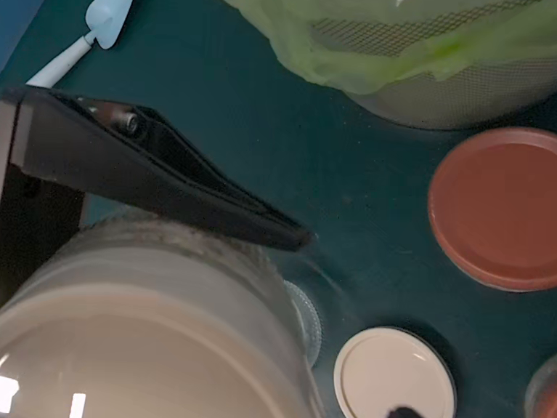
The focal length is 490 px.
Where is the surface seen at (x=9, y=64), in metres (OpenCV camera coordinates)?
(-0.391, -0.200, 0.634)

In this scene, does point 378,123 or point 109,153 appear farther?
point 378,123

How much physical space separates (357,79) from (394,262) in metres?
0.216

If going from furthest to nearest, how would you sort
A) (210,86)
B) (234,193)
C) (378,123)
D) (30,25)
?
(30,25) > (210,86) > (378,123) > (234,193)

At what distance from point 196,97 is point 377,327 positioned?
267 millimetres

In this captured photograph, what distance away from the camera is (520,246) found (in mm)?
315

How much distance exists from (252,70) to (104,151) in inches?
15.67

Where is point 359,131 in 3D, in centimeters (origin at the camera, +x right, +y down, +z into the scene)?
(6.4, -6.5, 46.1)

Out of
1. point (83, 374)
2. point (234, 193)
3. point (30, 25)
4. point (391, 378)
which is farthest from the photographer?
point (30, 25)

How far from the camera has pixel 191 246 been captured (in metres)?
0.120

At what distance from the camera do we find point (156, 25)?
1.803 feet

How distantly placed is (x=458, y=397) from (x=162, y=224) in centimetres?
34.6

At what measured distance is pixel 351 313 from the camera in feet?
1.452

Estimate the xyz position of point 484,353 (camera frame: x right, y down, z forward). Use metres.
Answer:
(0.136, 0.093, 0.414)

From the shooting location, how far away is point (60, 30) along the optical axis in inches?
23.92

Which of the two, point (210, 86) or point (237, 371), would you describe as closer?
point (237, 371)

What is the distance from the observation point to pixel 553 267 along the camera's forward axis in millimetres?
309

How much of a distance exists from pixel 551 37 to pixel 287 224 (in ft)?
0.515

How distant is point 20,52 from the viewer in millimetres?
630

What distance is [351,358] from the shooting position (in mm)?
429

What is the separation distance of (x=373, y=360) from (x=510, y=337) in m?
0.090

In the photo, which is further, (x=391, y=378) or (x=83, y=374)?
(x=391, y=378)

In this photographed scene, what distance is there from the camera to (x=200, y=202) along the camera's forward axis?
0.128 m
